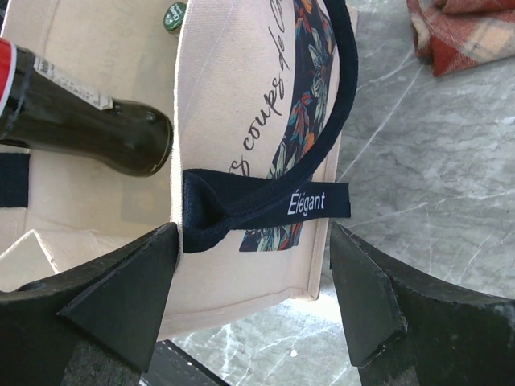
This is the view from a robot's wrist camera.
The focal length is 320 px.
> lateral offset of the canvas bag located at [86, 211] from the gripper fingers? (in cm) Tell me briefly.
13.9cm to the left, roughly.
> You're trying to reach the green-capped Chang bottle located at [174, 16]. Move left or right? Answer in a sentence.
I'm going with left.
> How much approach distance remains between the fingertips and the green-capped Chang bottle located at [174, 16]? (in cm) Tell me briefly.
Roughly 20.7cm.
